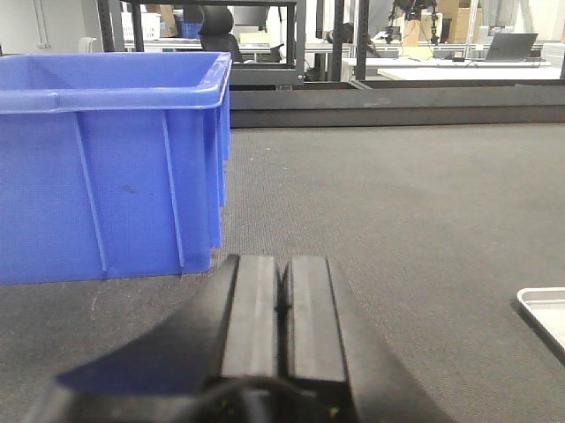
Give the depth of the point at (470, 316) relative to the camera. Answer in a sentence.
=> The distance from the camera to the point at (470, 316) is 34.6 centimeters.
Work out whether the point at (322, 382) or the point at (408, 134) is the more distant one. Answer in a sentence.
=> In this photo, of the point at (322, 382) and the point at (408, 134), the more distant one is the point at (408, 134).
Is the point at (50, 297) nearer than 70 centimeters to the camera or not? True or false?
=> True
Distance of the point at (50, 297) relative to the point at (373, 404)? Answer in a sentence.
=> As the crow flies, the point at (373, 404) to the point at (50, 297) is 36.5 centimeters.
